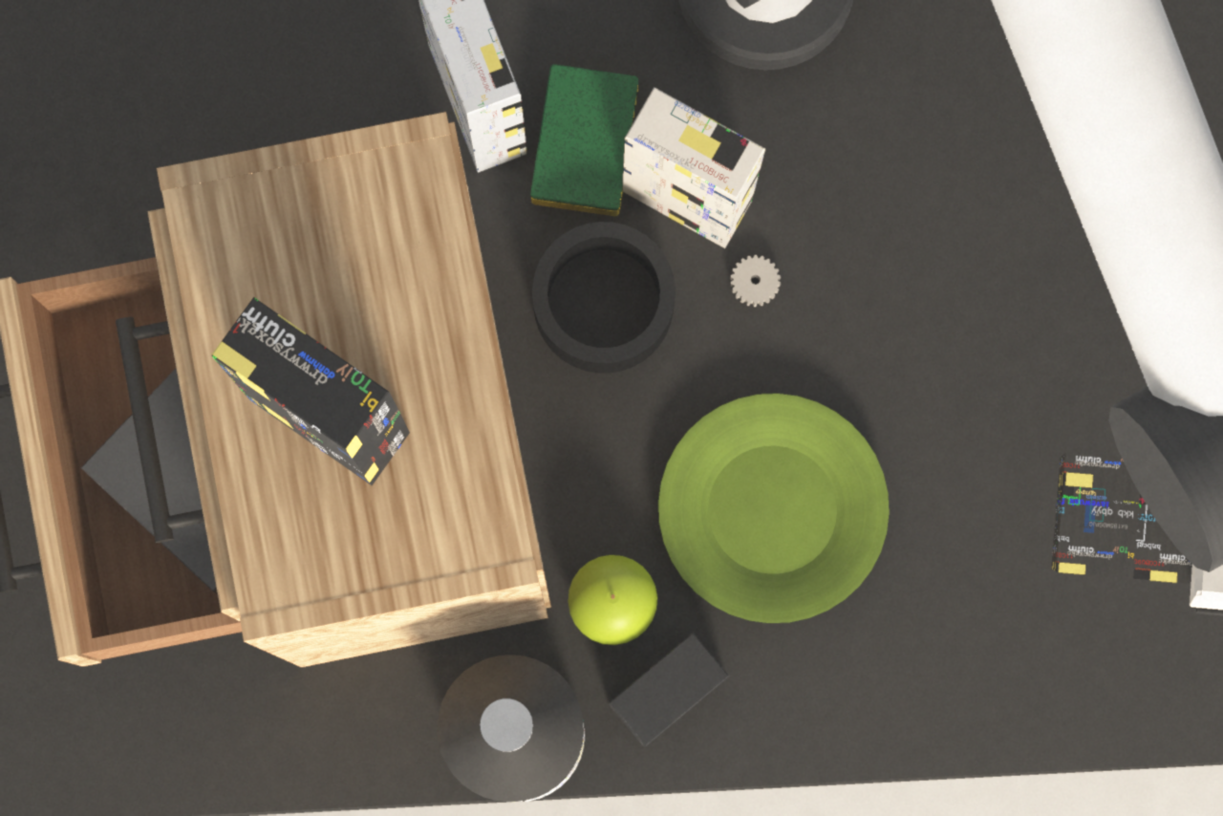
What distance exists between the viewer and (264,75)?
2093 millimetres

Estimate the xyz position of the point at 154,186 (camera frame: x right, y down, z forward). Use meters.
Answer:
(-0.317, -0.153, 2.082)

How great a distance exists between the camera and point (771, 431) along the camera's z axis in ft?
6.74

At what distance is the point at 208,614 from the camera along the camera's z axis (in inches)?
75.59

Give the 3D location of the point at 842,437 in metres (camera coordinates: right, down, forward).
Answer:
(0.157, 0.020, 2.048)

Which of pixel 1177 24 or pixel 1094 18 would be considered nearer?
pixel 1094 18

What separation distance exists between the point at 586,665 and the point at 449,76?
41.0cm

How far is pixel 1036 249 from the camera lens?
2080mm

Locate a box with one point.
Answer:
(476, 79)

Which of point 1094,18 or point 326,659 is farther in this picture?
point 326,659

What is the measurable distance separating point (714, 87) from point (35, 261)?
0.48 metres

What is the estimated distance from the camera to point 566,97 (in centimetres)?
206.5

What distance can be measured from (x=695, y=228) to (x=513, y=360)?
0.15m

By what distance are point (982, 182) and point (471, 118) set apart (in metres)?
0.38

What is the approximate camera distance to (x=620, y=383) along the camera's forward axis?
81.35 inches

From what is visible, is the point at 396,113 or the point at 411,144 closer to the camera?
the point at 411,144

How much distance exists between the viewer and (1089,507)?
169.0 centimetres

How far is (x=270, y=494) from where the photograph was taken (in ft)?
5.63

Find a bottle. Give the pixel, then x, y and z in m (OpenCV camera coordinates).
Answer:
[511,729], at (-0.057, 0.185, 1.726)
